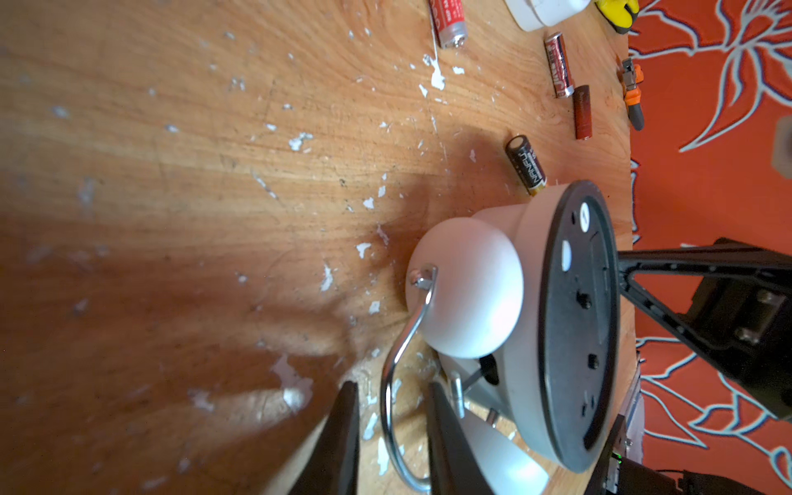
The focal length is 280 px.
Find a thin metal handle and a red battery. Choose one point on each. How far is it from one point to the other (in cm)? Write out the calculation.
Thin metal handle: at (422, 277), depth ~ 9.8 cm
Red battery: at (446, 19), depth ~ 13.1 cm
Difference in the image plane ~ 11.1 cm
Depth difference = 13.1 - 9.8 = 3.3 cm
Distance = sqrt(difference in the image plane**2 + depth difference**2) = sqrt(11.1**2 + 3.3**2) = 11.6 cm
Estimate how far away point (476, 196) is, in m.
0.162
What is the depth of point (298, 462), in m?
0.090
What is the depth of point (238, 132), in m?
0.079
